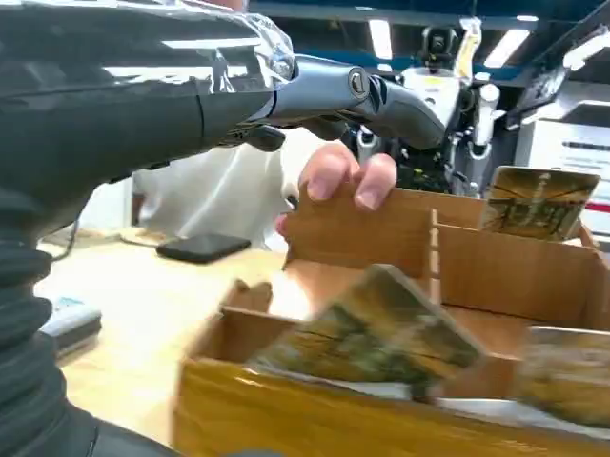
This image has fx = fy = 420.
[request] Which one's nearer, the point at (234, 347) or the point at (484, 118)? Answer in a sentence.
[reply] Comparing the point at (234, 347) with the point at (484, 118), the nearer to the camera is the point at (234, 347).
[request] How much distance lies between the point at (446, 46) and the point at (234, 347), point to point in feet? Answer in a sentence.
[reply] The real-world distance between the point at (446, 46) and the point at (234, 347) is approximately 7.1 feet.
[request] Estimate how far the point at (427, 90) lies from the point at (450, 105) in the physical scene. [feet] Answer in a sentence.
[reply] Measured in 3D, the distance from the point at (450, 105) to the point at (427, 90) is 0.4 feet.
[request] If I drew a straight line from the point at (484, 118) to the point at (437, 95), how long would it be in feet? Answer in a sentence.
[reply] distance from the point at (484, 118) to the point at (437, 95) is roughly 0.8 feet
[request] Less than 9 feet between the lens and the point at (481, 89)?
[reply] Yes.
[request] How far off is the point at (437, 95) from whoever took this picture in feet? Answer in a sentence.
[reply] The distance from the camera to the point at (437, 95) is 6.3 feet.
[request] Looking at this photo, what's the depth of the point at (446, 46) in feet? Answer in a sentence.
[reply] Along the camera's viewing axis, the point at (446, 46) is 6.6 feet out.
